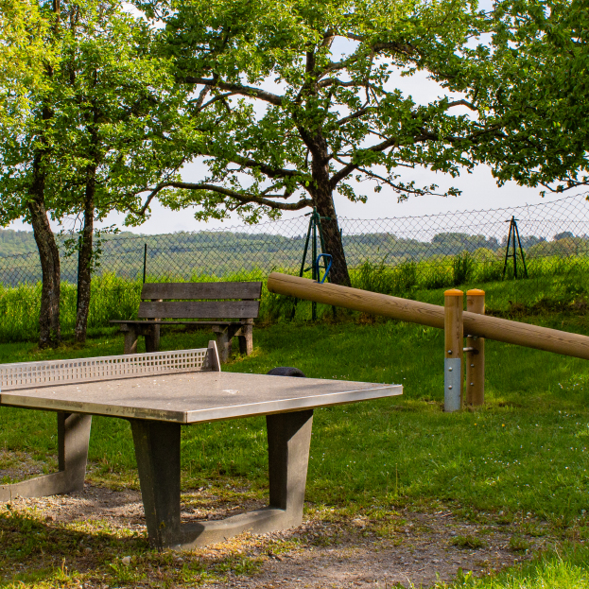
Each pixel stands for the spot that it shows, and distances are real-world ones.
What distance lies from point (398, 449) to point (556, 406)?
2.53 metres

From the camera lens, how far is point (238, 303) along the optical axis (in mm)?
11684

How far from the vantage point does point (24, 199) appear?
13.9 m

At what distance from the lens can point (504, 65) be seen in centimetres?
1271

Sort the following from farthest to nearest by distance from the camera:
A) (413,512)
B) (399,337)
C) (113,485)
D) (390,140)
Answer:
1. (390,140)
2. (399,337)
3. (113,485)
4. (413,512)

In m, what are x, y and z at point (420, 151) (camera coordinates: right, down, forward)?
(2.37, -2.69, 13.61)

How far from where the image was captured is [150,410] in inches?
126

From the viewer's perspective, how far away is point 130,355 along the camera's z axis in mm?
4858

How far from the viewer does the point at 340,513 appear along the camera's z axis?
4548 mm

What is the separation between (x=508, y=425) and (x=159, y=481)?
12.4ft

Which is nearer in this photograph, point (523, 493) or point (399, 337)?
point (523, 493)

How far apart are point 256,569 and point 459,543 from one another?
1102 millimetres

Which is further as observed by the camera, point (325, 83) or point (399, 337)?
point (325, 83)

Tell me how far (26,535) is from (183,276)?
11961 millimetres

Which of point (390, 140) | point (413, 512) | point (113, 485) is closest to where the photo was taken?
point (413, 512)

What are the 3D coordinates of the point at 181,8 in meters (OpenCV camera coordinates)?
(-2.16, -5.50, 14.11)

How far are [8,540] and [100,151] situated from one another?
1009cm

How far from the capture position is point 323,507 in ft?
15.5

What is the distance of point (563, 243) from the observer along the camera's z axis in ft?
48.7

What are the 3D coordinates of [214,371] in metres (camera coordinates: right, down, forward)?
(-0.58, 0.55, 5.26)

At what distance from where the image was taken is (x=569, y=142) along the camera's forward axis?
11347 mm

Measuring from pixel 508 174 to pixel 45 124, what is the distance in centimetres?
849

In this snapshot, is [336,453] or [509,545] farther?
[336,453]
